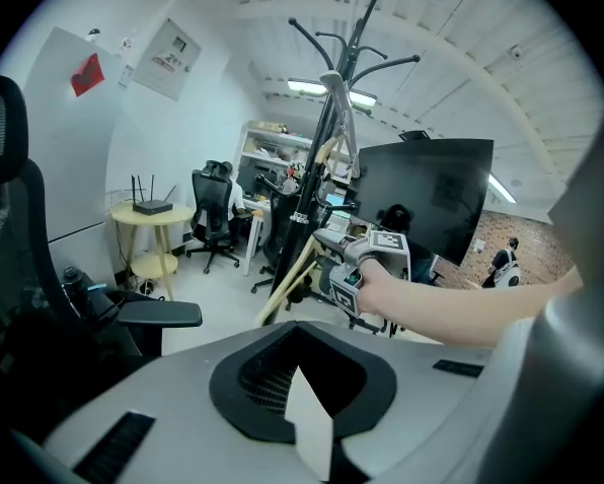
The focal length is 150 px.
The camera depth at pixel (231,272) is 1.65 metres.
From where the picture was taken, pixel (418,257) is about 1.42 metres away.
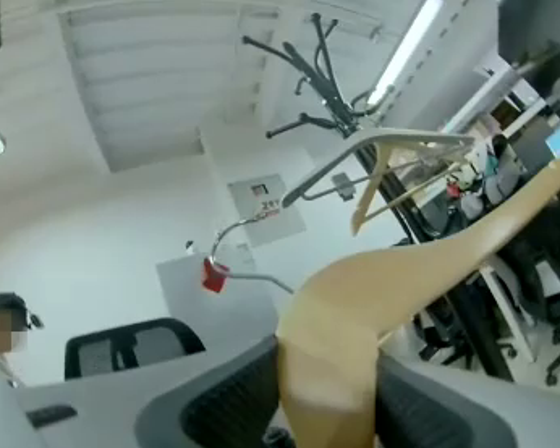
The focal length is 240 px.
The camera depth at pixel (298,190) is 0.39 metres.
From where the picture was taken, pixel (360,57) is about 2.19 metres away.
